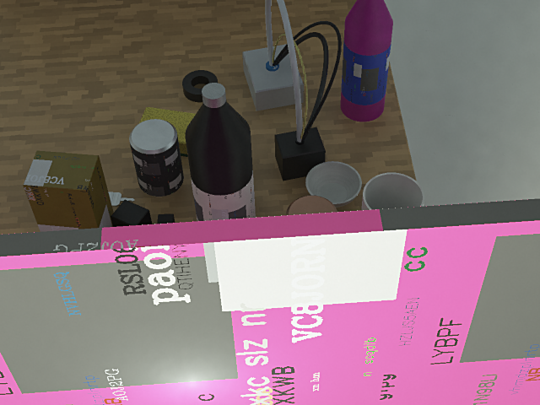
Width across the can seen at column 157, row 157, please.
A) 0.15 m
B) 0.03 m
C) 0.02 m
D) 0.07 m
D)
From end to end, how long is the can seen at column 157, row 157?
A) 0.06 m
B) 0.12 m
B)
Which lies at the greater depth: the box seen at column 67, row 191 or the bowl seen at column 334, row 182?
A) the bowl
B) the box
A)
